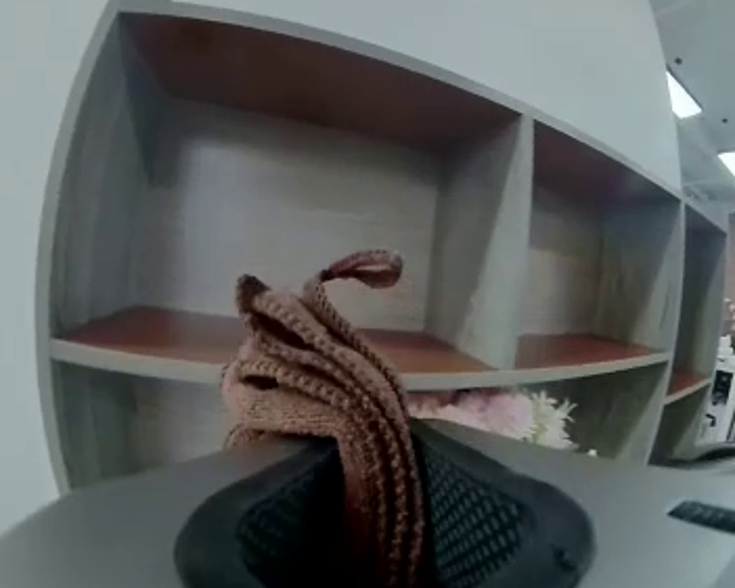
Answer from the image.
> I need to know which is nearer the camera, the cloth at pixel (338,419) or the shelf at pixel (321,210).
the cloth
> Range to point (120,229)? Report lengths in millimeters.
224 millimeters
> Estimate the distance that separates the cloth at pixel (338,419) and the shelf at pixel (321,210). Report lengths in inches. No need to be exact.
10 inches
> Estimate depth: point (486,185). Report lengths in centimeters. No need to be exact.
26 centimeters
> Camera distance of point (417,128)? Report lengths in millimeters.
278 millimeters
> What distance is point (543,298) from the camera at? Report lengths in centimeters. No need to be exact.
40 centimeters
